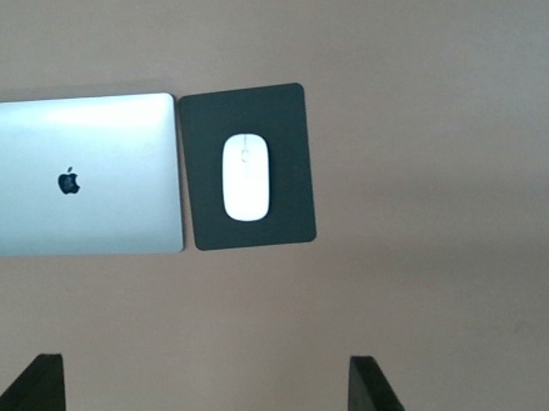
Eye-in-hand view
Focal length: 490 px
1. how long is the white mouse at (245, 155) actually, not in the image
I need it in m. Just the number.
0.110
2. Planning a pinch grasp on the white mouse at (245, 155): how wide is it in m? Just the number.
0.057
3. Need depth of the white mouse at (245, 155) from the camera. I need it in m. Just the number.
0.613
4. Estimate the camera's range to the laptop at (70, 176). I need it in m. Just the number.
0.651
